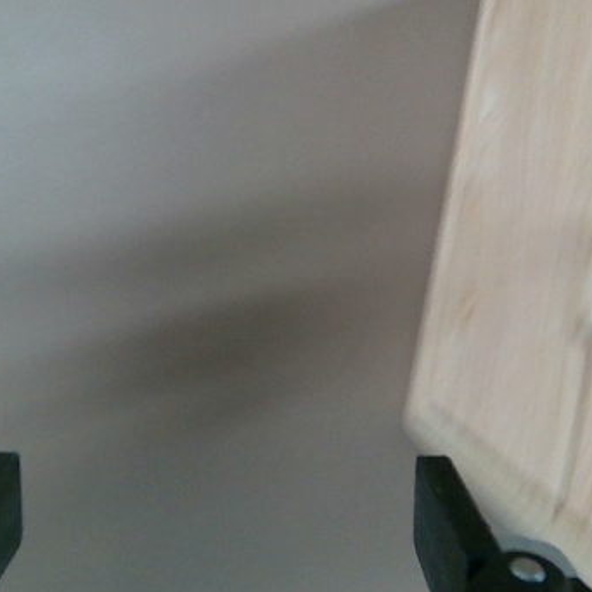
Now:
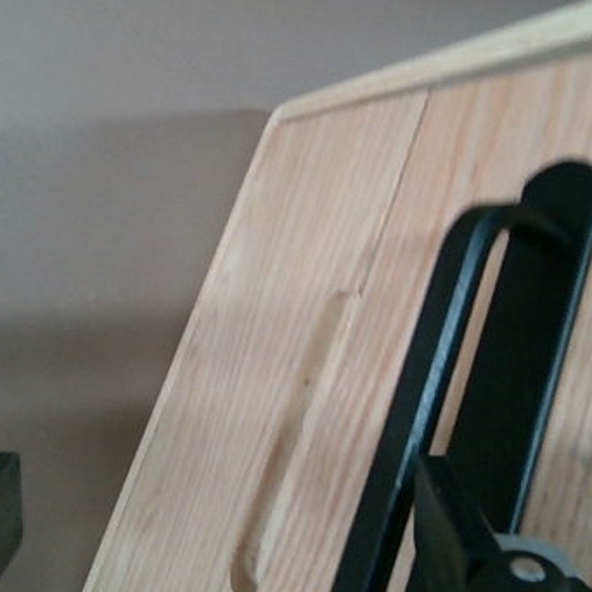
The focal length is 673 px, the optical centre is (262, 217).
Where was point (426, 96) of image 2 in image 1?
out of view
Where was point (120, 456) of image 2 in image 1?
[422, 276]
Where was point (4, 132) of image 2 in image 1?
[286, 41]
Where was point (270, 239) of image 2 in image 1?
[527, 76]
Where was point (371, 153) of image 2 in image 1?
out of view
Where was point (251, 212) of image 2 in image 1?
[497, 58]
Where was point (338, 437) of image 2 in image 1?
out of view
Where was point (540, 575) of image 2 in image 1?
on the gripper
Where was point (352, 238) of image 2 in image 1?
out of view
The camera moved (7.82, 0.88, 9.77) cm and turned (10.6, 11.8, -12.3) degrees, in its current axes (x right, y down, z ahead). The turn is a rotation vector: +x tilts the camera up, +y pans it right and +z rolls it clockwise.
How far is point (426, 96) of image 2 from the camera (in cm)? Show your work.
In image 1: out of view, so can't triangulate
Depth ≈ 27.5 cm
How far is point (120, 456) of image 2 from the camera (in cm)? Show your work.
In image 1: (422, 276)
Lens distortion: small
Without the rotation = (422, 276) rotated by (-10.6, -11.8, 12.3) degrees = (255, 420)
Disparity in x = 255 − 120 = 135 px
Pixels from centre = 255 − 262 = -7 px
Depth = (focal length × move right − pixels from centre × move ahead) / disparity = (673 × 7.82 − (-7) × 9.77) / 135 = (5262.86 − (-68.39)) / 135 = 5331.25 / 135 = 39.5 cm
